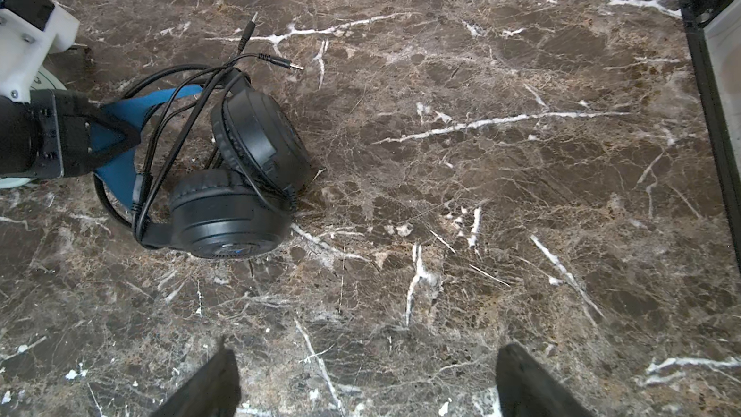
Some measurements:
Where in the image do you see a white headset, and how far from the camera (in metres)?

No white headset in view, so I can't say.

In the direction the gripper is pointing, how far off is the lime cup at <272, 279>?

No lime cup in view, so I can't say.

